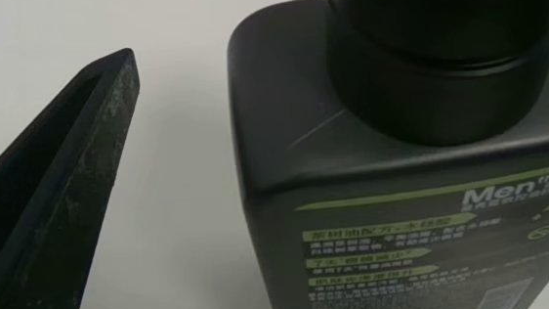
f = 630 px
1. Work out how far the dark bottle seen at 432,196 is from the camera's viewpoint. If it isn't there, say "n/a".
9.3 centimetres.
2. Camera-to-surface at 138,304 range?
About 18.9 centimetres from the camera.
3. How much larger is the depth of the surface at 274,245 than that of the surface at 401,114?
The surface at 274,245 is 2.0 centimetres farther back.
